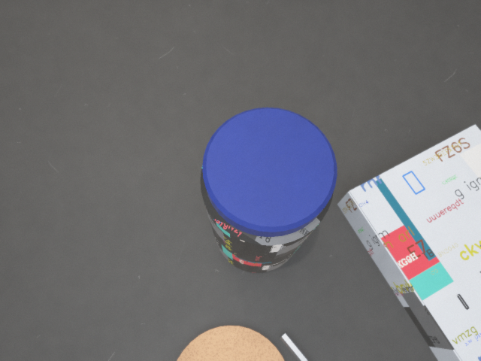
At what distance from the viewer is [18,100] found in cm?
36.0

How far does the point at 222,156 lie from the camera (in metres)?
0.18

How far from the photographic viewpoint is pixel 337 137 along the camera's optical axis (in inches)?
13.65

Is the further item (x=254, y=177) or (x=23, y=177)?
(x=23, y=177)

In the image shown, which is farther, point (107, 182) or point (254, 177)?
point (107, 182)

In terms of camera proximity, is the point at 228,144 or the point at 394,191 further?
the point at 394,191

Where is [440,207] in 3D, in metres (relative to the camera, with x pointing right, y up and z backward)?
(0.155, -0.021, -0.286)

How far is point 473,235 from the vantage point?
0.915 feet

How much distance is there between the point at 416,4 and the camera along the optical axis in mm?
403

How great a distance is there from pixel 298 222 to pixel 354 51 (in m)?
0.28

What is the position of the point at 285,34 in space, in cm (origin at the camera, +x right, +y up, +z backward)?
(4.7, 15.4, -38.9)

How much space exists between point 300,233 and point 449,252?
0.517ft

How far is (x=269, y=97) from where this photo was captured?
362 mm

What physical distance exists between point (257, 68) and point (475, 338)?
11.49 inches

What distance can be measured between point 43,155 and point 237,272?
8.19 inches

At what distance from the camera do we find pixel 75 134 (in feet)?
1.14

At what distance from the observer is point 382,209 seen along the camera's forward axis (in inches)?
11.25
